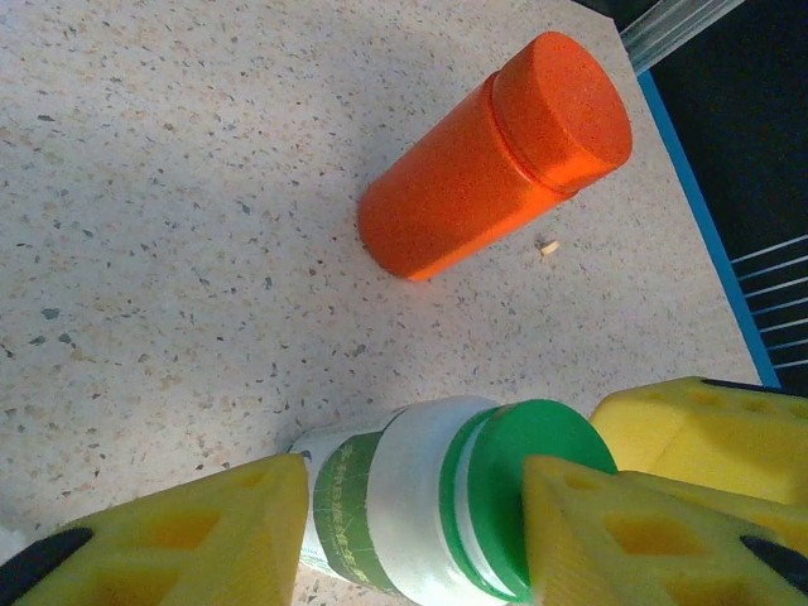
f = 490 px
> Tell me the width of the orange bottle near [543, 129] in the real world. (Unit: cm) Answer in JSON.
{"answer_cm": 4.9}
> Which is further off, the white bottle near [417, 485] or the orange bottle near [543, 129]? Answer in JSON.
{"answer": "orange bottle"}
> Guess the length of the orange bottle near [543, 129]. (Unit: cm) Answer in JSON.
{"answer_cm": 11.5}
